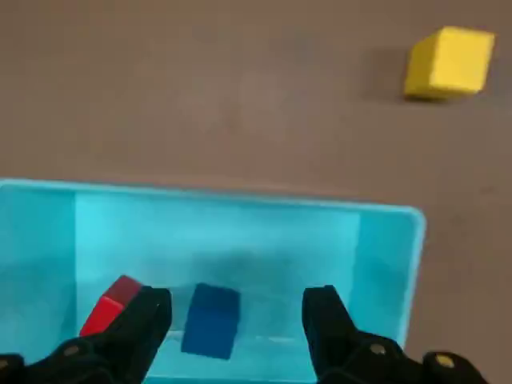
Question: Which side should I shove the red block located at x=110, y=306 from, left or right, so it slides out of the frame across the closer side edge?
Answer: right

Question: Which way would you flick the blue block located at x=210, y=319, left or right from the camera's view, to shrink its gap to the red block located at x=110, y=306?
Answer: left

